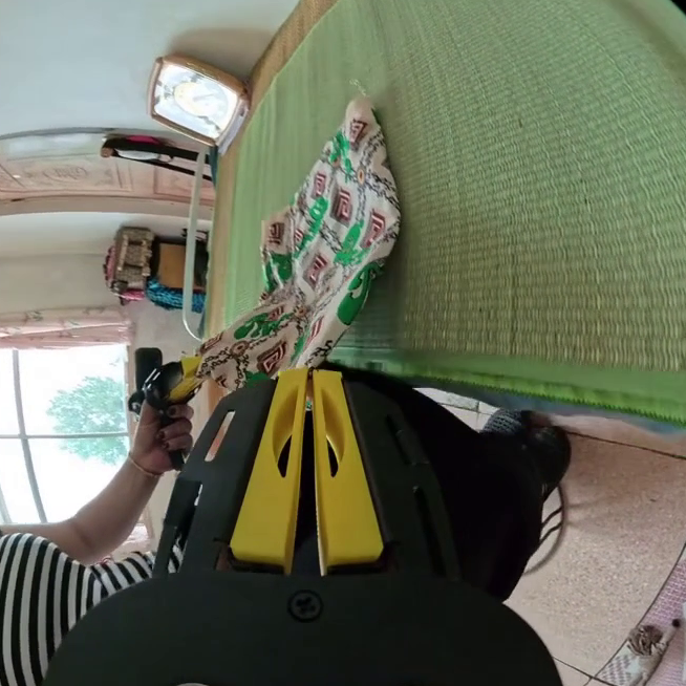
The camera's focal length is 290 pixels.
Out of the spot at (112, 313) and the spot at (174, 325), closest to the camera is the spot at (112, 313).
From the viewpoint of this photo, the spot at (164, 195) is 1.93 m away.
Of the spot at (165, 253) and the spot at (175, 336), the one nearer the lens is the spot at (165, 253).
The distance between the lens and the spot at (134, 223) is 2.13 m.
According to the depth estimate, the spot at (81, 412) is 2.62 m from the camera.
